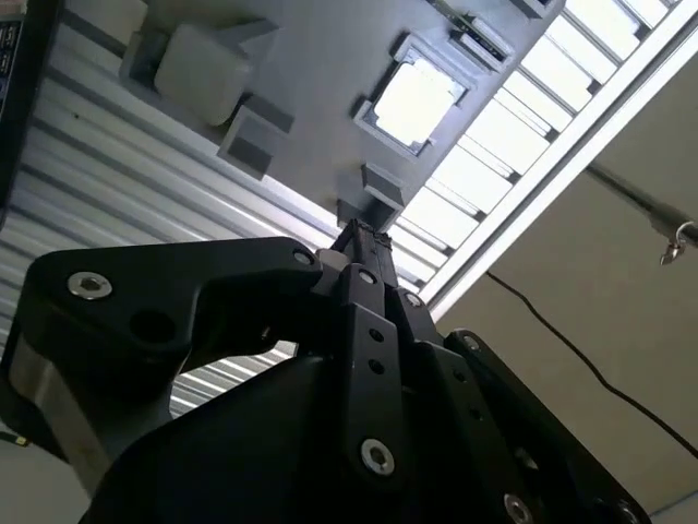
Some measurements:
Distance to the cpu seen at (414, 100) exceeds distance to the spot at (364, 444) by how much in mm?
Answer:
219 millimetres
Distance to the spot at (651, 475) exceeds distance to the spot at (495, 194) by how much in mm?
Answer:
1638 millimetres
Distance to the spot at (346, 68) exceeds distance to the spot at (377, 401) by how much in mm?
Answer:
212 millimetres
